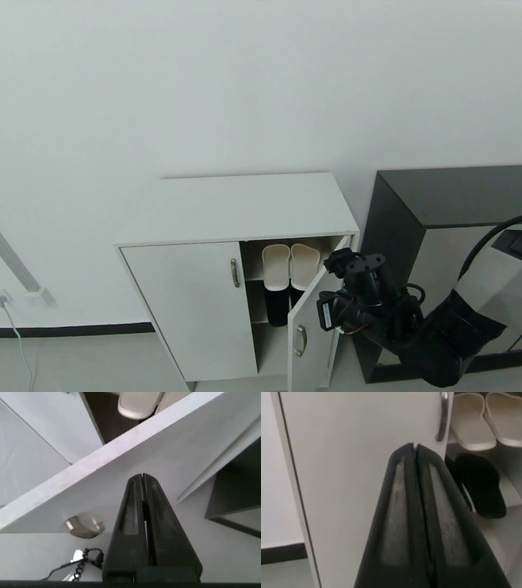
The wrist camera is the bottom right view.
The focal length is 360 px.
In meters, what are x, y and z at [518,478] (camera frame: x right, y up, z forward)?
(0.356, 0.033, 0.996)

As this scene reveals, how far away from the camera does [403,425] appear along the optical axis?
2.020 ft

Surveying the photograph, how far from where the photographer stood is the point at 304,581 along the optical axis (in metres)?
1.212

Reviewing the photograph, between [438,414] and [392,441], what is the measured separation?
96 millimetres

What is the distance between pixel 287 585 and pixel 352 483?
2.180 ft

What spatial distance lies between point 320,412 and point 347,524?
0.301 m

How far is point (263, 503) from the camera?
1067mm

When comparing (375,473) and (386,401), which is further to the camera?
(375,473)

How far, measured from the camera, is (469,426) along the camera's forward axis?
2.530 ft

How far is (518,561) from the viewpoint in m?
1.053

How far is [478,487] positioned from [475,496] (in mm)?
43

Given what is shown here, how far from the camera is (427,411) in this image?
1.988ft

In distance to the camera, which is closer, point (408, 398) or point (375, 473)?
point (408, 398)

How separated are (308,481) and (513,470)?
61.2 cm

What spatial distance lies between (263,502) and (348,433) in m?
0.570

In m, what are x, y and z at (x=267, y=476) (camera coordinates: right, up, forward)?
(-0.349, 0.039, 0.995)

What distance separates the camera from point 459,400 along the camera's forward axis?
2.646 ft

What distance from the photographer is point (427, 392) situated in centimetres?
57.8

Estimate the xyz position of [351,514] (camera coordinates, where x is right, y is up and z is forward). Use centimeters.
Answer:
(-8.5, -5.2, 76.3)

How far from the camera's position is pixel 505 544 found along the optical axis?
1114 millimetres
